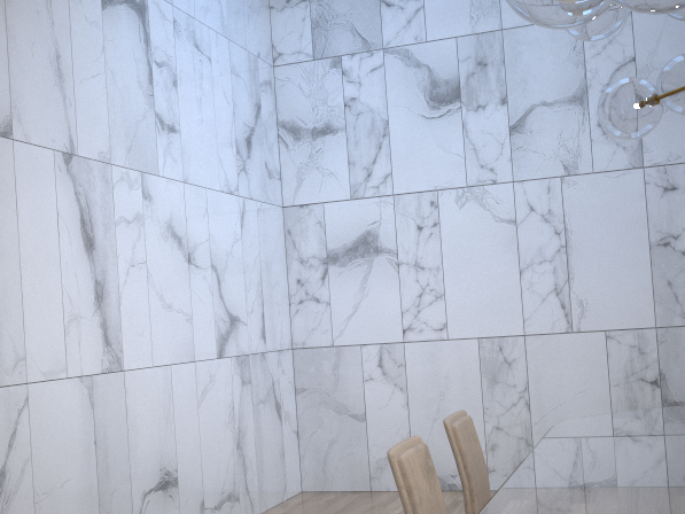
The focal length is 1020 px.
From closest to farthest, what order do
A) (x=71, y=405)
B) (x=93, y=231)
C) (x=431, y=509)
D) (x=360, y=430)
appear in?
(x=431, y=509) < (x=71, y=405) < (x=93, y=231) < (x=360, y=430)

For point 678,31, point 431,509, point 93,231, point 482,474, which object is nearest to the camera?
point 431,509

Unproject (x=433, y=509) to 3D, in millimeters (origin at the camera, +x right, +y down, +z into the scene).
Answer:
(335, 937, 3764)

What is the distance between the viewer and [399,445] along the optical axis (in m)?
3.73

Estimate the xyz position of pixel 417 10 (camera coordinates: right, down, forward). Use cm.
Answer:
(62, -206, 869)

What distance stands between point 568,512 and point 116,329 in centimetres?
353

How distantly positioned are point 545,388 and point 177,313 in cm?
318

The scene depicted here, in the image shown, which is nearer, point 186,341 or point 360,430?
point 186,341

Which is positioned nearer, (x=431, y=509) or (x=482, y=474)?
(x=431, y=509)

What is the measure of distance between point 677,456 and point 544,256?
4269 mm

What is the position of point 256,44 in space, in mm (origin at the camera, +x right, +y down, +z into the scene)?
(-735, -1805, 8682)

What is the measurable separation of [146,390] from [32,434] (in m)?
1.25

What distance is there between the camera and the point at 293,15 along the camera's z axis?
9.02 meters

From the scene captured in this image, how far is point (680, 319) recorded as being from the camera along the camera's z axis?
798 cm

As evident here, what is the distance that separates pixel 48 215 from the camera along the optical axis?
539 centimetres

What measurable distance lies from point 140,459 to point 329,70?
4.13 meters

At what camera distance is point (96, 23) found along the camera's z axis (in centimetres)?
609

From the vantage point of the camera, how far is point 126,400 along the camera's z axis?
602 cm

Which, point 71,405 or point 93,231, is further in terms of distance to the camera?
point 93,231

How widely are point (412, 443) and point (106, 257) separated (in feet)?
8.97

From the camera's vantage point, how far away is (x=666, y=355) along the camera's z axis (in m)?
8.00

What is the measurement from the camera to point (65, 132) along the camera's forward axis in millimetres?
5641

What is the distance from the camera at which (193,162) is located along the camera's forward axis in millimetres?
7243
